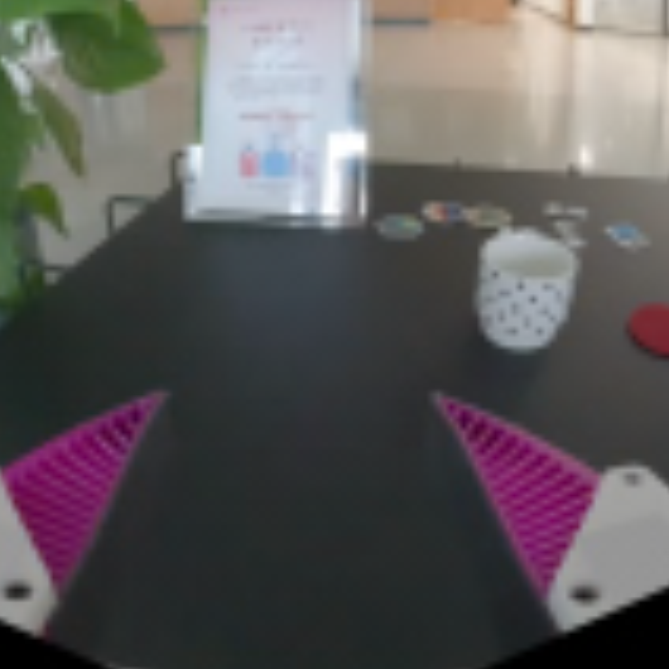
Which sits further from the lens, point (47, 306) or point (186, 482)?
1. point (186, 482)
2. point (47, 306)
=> 2. point (47, 306)
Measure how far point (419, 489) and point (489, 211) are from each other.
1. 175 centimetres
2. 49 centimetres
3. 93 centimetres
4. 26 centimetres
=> 2. 49 centimetres
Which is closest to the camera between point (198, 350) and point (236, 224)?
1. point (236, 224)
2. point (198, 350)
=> 2. point (198, 350)
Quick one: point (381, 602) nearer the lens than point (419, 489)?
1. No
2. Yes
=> 2. Yes
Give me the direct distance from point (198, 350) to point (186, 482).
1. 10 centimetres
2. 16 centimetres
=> 2. 16 centimetres
